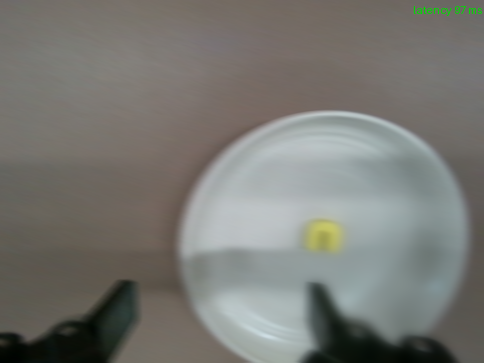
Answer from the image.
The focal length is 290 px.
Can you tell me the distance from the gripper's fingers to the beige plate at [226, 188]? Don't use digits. Seven centimetres.
